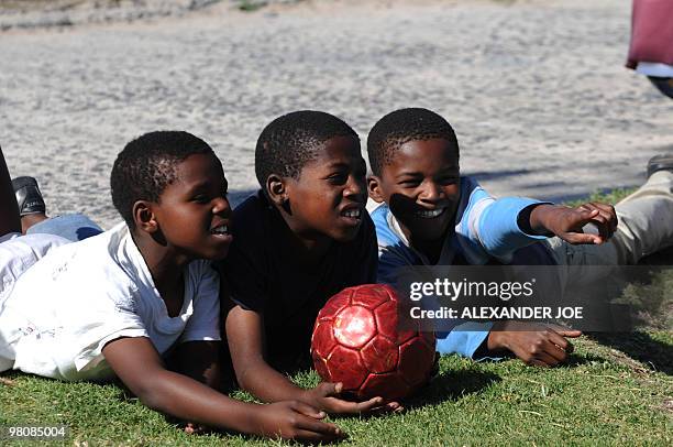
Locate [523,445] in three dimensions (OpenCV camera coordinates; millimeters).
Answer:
(668, 789, 8328)

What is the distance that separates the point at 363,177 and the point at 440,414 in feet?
3.76

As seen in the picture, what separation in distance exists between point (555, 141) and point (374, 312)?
9.68 meters

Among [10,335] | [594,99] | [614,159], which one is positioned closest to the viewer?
[10,335]

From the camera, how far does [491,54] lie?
25562mm

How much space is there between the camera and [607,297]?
12.2 meters

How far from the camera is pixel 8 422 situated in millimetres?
8836

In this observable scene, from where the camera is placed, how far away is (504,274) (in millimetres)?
11273

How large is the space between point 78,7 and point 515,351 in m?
20.9

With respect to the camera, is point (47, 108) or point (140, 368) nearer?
point (140, 368)

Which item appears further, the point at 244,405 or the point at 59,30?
the point at 59,30

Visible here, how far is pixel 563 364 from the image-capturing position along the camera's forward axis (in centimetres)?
1008

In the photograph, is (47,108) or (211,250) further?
(47,108)

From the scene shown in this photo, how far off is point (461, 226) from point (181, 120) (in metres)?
8.86

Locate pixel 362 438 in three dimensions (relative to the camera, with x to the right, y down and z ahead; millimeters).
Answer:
(93, 774, 8422)

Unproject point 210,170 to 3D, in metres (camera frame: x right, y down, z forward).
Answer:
(-0.50, -0.21, 9.23)

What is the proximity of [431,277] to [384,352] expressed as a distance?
6.34 ft

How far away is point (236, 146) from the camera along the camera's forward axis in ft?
58.5

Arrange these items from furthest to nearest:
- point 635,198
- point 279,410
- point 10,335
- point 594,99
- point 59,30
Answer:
point 59,30 > point 594,99 > point 635,198 > point 10,335 > point 279,410

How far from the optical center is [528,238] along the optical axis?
1001cm

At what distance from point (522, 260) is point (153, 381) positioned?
3.40m

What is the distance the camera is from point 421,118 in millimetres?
10562

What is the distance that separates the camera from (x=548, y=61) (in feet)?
81.7
